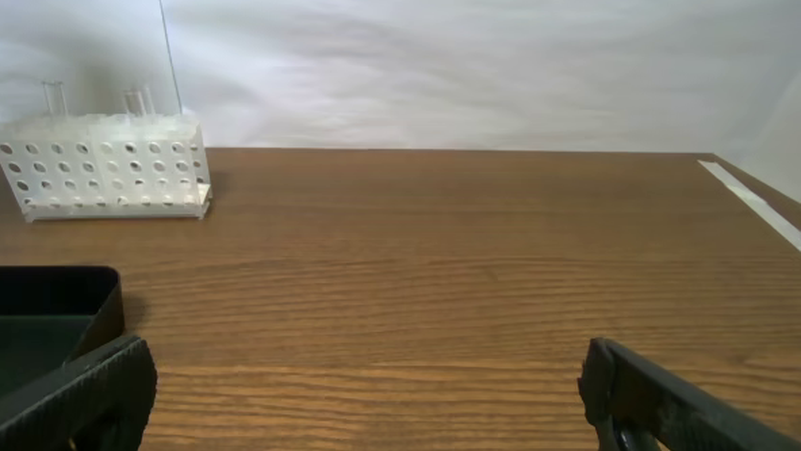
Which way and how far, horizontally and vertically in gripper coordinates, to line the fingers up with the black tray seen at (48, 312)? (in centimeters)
24.5 left / 14.1 down

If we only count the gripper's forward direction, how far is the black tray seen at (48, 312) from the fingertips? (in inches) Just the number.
7.3

